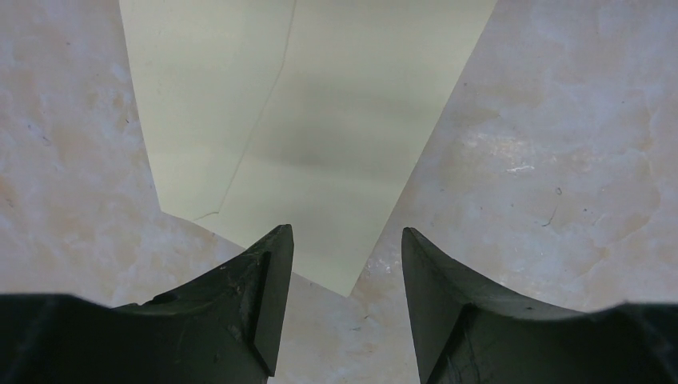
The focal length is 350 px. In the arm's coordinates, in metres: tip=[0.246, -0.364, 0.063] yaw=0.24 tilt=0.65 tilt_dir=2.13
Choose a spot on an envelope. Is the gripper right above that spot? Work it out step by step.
Envelope: at (293, 91)
Going straight down, the gripper lands at: (363, 207)
Gap right in the image ≈ -0.037 m
Gap up in the image ≈ 0.062 m
Image right, in the arm's axes = (cos(yaw), sin(yaw)) = (cos(0.24), sin(0.24)) = (0.971, 0.238)
Image up, in the arm's axes = (-sin(yaw), cos(yaw)) = (-0.238, 0.971)
Move = gap right × image right + gap up × image up = -0.037 × (0.971, 0.238) + 0.062 × (-0.238, 0.971) = (-0.051, 0.051) m
New position = tip + move = (0.246, -0.364) + (-0.051, 0.051) = (0.195, -0.313) m
Length of the move = √((-0.051)² + 0.051²) = 0.072 m
Lined up (within 0.02 m)? 0.072 ≥ 0.02, so no
